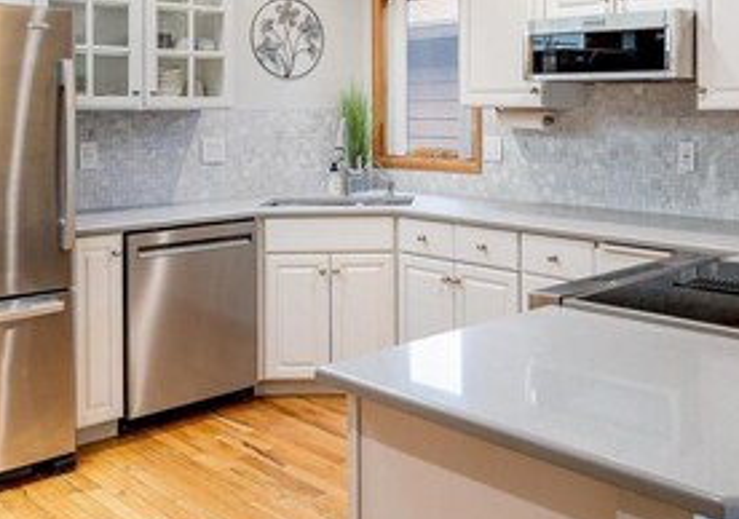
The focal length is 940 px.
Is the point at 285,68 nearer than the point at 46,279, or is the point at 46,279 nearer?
the point at 46,279

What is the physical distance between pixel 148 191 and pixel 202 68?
2.11ft

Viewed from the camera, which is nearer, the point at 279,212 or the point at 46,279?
the point at 46,279

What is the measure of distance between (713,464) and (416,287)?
3.14 metres

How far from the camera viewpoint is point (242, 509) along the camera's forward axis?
3.33 m

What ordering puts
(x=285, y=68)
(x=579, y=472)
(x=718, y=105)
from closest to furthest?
1. (x=579, y=472)
2. (x=718, y=105)
3. (x=285, y=68)

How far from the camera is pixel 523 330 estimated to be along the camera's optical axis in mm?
1898

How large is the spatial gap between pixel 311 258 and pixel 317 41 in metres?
1.47

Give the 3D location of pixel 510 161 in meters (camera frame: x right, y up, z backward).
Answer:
(0.70, 0.49, -4.63)

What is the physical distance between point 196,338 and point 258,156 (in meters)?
1.24

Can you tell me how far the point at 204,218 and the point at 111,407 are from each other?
86 cm

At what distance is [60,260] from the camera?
12.0 feet

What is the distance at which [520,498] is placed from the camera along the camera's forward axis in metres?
1.41

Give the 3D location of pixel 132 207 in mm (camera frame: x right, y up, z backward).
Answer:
(-1088, 253, -4640)

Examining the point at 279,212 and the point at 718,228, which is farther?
the point at 279,212

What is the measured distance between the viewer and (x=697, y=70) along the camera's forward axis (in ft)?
11.1

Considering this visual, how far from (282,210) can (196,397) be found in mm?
897

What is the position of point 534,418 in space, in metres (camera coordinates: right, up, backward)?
(0.24, -0.23, -1.36)

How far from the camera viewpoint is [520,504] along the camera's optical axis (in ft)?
4.62

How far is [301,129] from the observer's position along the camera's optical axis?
5.24 meters

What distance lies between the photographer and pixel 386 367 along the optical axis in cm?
167

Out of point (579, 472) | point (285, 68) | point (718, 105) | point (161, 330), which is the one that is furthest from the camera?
point (285, 68)

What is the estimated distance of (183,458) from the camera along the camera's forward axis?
3.86 meters
